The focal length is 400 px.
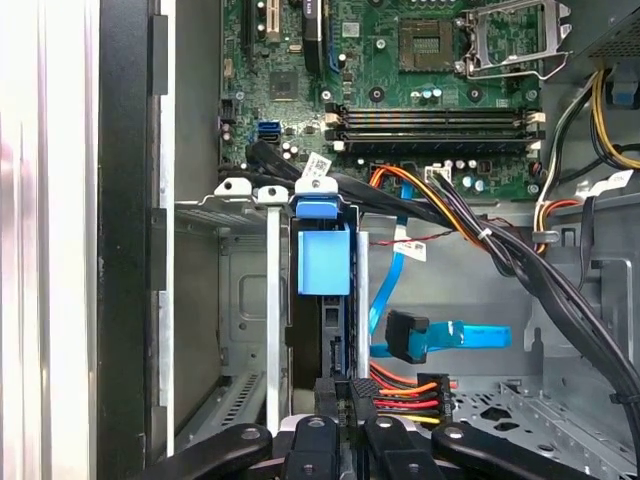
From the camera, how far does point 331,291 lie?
0.162 metres

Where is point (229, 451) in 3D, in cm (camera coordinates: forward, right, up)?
(9.6, -2.2, -5.1)

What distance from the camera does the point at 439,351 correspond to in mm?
317

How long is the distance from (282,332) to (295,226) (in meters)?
0.046

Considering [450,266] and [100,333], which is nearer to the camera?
[100,333]

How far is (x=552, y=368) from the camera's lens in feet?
0.954

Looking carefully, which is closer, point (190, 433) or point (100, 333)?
point (100, 333)

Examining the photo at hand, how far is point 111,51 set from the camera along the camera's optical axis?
148 mm

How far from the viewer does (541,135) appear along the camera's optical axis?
0.931ft

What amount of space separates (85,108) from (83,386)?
232 mm

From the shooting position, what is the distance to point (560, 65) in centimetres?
28.1

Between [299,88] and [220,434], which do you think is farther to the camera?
[299,88]

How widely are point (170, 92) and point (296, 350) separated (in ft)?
0.381

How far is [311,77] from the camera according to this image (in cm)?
30.6

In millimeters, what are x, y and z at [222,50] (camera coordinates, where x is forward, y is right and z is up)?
(307, -74, 151)

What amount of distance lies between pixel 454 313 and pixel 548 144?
5.96 inches

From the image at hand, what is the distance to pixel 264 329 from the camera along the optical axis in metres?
0.317

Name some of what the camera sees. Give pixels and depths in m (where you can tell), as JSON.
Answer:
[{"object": "circuit board", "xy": [400, 101], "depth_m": 0.305}, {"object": "multicoloured wire", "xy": [400, 385]}]
